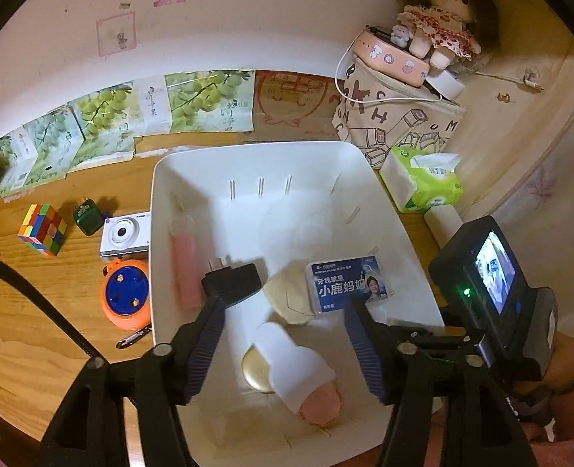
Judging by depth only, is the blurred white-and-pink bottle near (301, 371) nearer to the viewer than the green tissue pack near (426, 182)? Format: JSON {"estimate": true}
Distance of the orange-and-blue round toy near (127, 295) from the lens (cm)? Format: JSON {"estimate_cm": 20.6}
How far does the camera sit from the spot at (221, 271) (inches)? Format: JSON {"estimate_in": 9.7}
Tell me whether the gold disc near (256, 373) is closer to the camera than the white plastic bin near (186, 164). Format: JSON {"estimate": true}
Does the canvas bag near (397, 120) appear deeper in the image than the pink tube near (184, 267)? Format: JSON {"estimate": true}
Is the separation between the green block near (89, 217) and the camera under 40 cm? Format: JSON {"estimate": true}
